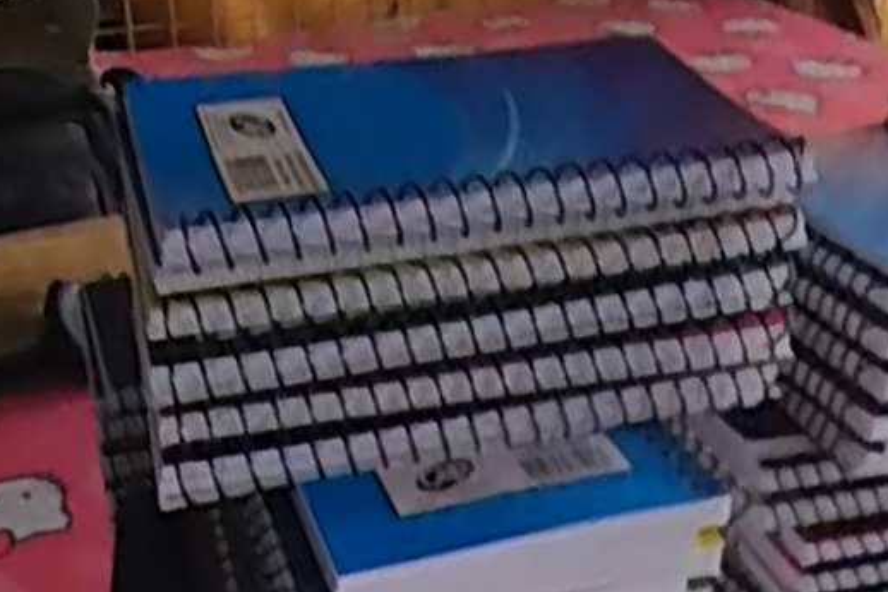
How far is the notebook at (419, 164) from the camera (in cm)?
28.9
